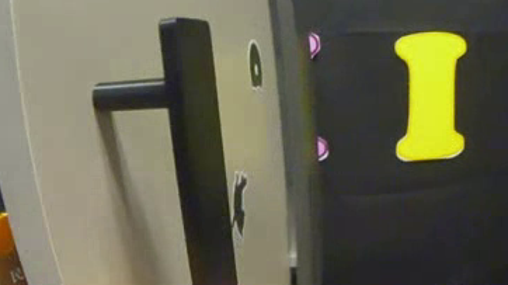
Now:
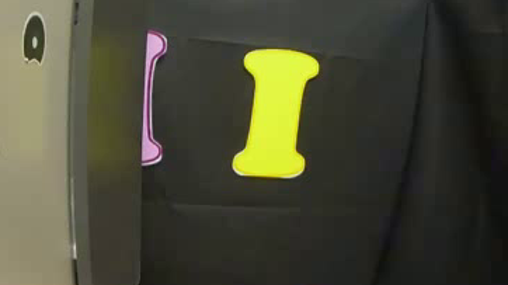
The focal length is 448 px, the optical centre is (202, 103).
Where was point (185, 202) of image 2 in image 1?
[353, 194]
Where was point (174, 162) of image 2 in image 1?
[340, 156]
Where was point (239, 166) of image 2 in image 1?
[402, 152]
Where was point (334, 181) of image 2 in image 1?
[492, 157]
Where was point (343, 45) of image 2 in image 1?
[483, 20]
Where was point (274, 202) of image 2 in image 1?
[437, 184]
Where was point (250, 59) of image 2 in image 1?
[400, 46]
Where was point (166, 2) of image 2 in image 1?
out of view
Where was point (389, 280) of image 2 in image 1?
out of view
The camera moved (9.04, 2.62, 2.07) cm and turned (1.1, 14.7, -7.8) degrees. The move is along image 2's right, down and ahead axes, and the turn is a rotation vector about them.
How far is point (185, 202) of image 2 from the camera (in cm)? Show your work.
Same point in image 1: (353, 194)
Lens distortion: too large to triangulate
Estimated depth ≈ 90.7 cm
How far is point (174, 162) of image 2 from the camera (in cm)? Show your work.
Same point in image 1: (340, 156)
Lens distortion: too large to triangulate
Estimated depth ≈ 89.3 cm
